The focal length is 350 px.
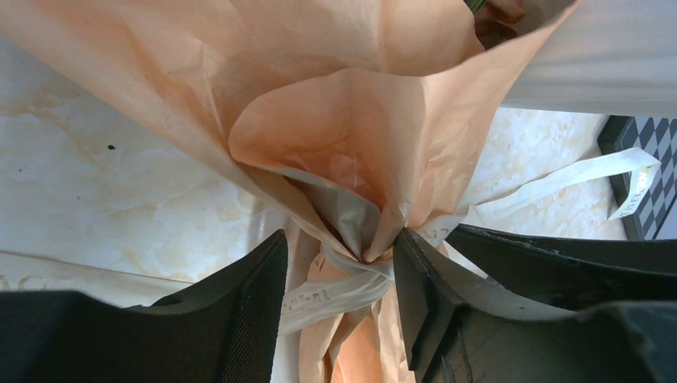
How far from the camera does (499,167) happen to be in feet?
0.99

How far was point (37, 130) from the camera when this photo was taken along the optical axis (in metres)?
0.13

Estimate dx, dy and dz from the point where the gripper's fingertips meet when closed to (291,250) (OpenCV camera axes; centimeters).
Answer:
(-3.1, 1.5, 5.3)

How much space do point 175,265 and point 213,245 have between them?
20 millimetres

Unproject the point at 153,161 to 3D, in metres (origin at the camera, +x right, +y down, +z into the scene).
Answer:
(-0.084, -0.013, 0.151)

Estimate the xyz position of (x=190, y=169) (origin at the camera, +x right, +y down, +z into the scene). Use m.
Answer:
(-0.072, -0.010, 0.161)

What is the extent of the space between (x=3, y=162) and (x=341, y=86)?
0.13 m

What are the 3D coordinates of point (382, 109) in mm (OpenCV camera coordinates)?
(13, -27, 113)

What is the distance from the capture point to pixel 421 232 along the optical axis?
148mm

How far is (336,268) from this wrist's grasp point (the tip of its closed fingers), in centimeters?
1.8

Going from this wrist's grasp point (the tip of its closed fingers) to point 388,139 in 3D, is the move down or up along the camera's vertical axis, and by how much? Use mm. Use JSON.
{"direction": "up", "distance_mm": 37}

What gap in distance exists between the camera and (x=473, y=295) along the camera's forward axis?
3.01 inches

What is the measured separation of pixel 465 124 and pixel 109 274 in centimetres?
16.4

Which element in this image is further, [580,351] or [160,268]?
[160,268]

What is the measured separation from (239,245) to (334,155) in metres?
0.08

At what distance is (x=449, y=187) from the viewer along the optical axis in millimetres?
149

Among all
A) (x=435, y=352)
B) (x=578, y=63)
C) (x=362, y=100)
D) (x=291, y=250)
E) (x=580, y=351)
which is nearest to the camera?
(x=580, y=351)

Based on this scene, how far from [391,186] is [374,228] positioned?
0.81 inches

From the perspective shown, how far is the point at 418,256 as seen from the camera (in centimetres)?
10.8

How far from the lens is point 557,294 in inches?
6.52

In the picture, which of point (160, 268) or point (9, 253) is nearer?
point (9, 253)

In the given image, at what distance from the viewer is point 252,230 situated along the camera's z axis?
186 mm

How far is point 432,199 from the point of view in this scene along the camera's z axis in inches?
5.67

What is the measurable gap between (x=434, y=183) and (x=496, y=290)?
63 mm

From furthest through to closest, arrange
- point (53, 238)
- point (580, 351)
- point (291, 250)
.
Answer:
point (291, 250) > point (53, 238) > point (580, 351)

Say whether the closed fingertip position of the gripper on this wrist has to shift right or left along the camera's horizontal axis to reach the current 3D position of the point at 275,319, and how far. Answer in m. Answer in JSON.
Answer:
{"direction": "left", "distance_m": 0.023}

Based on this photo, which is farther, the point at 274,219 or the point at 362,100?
the point at 274,219
